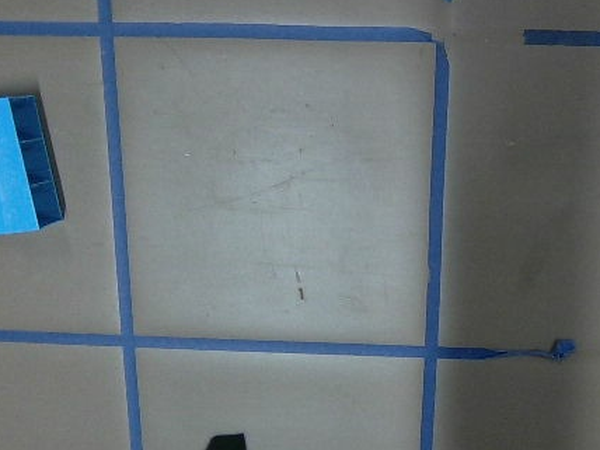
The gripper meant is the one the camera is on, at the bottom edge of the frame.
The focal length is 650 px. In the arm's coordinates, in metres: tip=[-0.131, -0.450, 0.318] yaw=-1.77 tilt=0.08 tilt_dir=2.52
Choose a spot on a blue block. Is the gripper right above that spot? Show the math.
Blue block: at (4, 163)
Spot straight below the gripper: (432, 203)
Error right in the image ≈ -0.304 m
Error up in the image ≈ 0.039 m
Image right, in the arm's axes = (cos(yaw), sin(yaw)) = (cos(-1.77), sin(-1.77)) = (-0.198, -0.980)
Image up, in the arm's axes = (-sin(yaw), cos(yaw)) = (0.980, -0.198)
Move = error right × image right + error up × image up = -0.304 × (-0.198, -0.980) + 0.039 × (0.980, -0.198) = (0.098, 0.290) m
Target = tip + move = (-0.131, -0.450) + (0.098, 0.290) = (-0.033, -0.160) m
Distance to move = √(0.098² + 0.290²) = 0.306 m
Lined up (within 0.02 m)? 0.306 ≥ 0.02, so no
